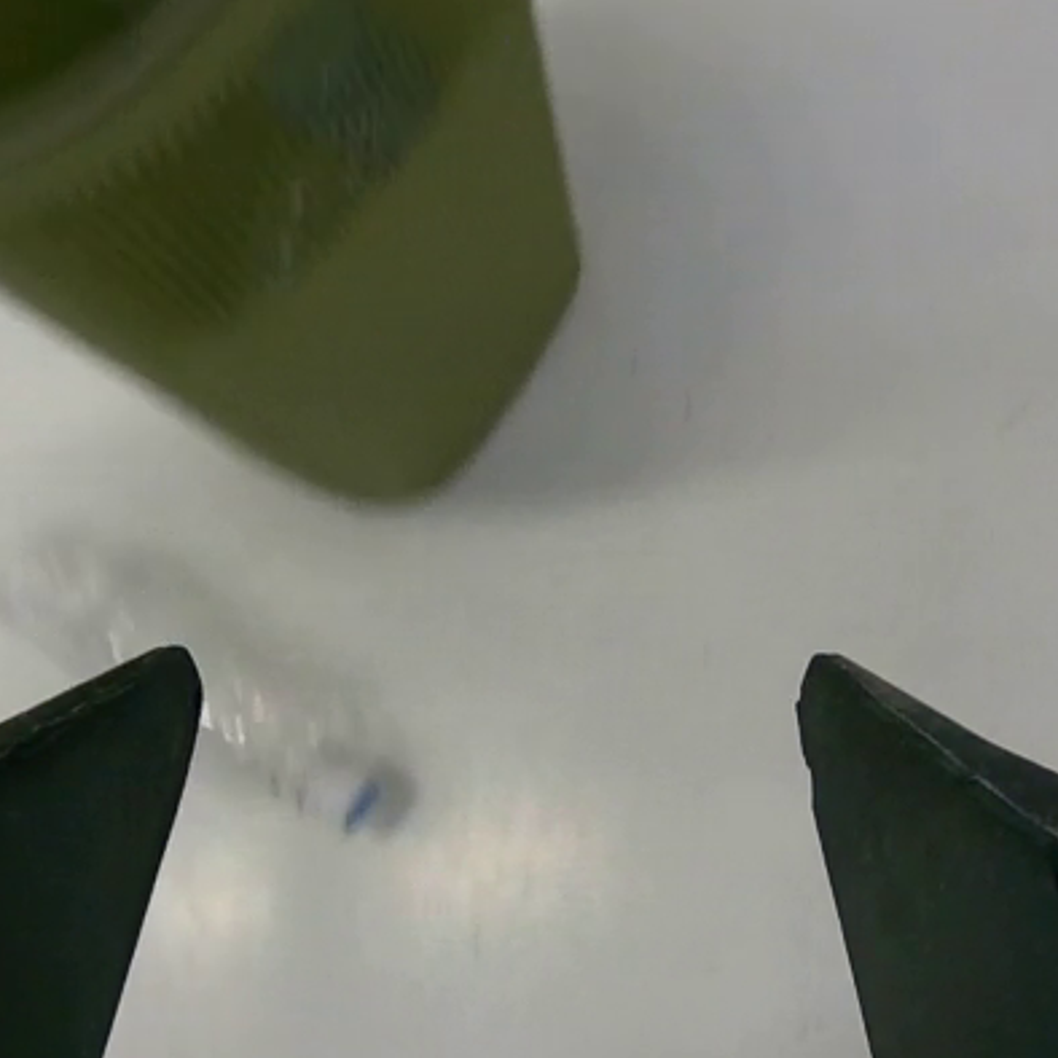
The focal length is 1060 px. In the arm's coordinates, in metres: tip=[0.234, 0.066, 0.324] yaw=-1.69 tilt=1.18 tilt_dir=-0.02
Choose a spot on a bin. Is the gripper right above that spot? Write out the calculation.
Bin: at (283, 202)
Going straight down, the gripper lands at: (708, 805)
Gap right in the picture ≈ -0.095 m
Gap up in the picture ≈ 0.160 m
Picture right, in the arm's axes = (cos(yaw), sin(yaw)) = (cos(-1.69), sin(-1.69)) = (-0.119, -0.993)
Picture up, in the arm's axes = (-sin(yaw), cos(yaw)) = (0.993, -0.119)
Move = gap right · picture right + gap up · picture up = -0.095 · (-0.119, -0.993) + 0.160 · (0.993, -0.119) = (0.170, 0.075) m
New position = tip + move = (0.234, 0.066) + (0.170, 0.075) = (0.404, 0.141) m
Distance to move = √(0.170² + 0.075²) = 0.186 m
Lined up (within 0.02 m)? 0.186 ≥ 0.02, so no
